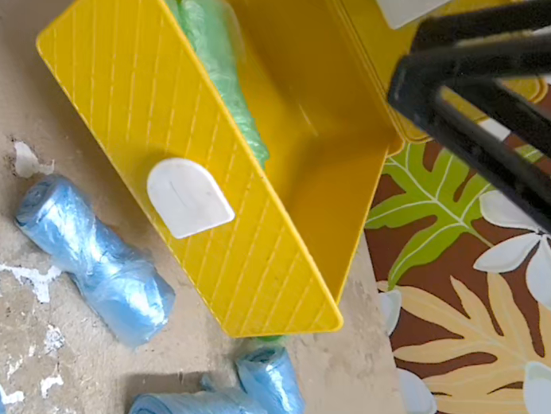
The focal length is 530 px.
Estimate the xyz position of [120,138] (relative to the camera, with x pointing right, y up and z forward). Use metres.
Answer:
(-0.074, 0.030, 0.247)

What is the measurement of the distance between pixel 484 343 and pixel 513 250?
113 mm

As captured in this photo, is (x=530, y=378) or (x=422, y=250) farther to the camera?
(x=422, y=250)

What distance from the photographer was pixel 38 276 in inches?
10.70

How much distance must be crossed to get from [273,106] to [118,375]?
0.208m

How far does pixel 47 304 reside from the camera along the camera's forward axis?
27.2cm

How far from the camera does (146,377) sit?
32.5cm

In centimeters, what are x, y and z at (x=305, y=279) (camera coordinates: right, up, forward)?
(1.1, -3.3, 26.4)

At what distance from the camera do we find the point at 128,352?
317 millimetres

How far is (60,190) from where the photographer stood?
257 millimetres

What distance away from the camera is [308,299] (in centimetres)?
27.1

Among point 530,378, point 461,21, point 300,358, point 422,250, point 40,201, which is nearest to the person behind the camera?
point 461,21

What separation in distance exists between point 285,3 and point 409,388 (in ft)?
1.873

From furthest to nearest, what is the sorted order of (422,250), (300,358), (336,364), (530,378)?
(422,250) > (530,378) > (336,364) > (300,358)

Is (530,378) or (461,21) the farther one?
(530,378)

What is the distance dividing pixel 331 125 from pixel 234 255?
188 mm

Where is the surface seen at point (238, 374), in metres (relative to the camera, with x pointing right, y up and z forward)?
(-0.030, -0.120, 0.410)

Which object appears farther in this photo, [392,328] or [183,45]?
[392,328]

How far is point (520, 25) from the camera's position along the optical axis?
23.0 centimetres

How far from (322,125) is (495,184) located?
0.253m

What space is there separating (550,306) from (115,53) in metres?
0.659

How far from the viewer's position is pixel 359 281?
27.22 inches

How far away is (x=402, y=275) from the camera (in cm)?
82.1
